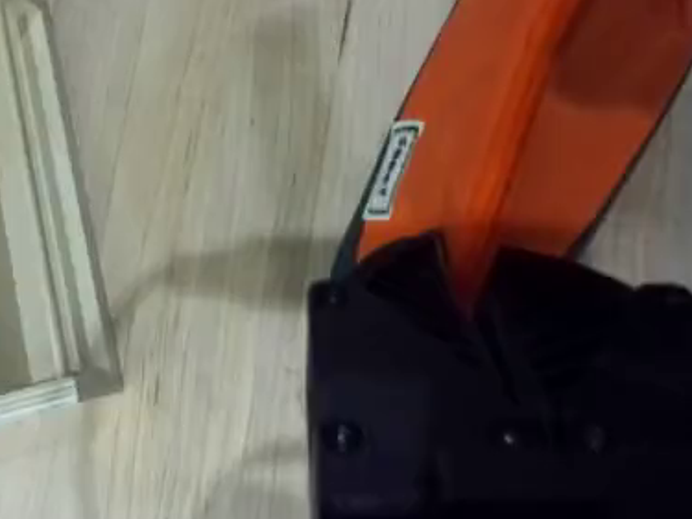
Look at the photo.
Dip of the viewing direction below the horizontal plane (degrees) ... 84
